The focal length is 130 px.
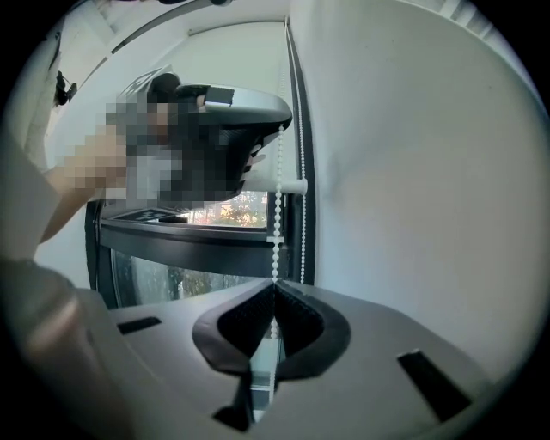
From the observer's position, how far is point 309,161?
0.701ft

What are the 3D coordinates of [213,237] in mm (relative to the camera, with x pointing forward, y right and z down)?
(237, -121, 38)

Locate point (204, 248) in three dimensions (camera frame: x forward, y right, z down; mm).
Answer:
(245, -146, 64)

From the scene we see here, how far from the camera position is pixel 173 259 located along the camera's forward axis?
0.244m

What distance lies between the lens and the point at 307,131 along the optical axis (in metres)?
0.220

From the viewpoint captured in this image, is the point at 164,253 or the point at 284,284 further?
the point at 164,253

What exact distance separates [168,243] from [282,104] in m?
0.333

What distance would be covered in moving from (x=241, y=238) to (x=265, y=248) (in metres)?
0.049

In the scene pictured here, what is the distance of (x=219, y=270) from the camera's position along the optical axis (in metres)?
0.243

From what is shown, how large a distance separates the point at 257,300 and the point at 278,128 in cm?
14.3

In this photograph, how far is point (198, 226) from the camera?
260 mm

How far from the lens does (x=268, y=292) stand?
9.1 cm

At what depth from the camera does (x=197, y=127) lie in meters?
0.084

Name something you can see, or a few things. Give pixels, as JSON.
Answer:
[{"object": "pale blind", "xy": [233, 61]}, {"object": "chain", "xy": [277, 198]}]

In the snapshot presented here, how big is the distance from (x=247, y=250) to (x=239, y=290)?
0.166 m

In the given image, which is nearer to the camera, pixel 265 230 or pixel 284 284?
pixel 284 284

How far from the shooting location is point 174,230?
0.793ft

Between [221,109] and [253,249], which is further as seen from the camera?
[253,249]
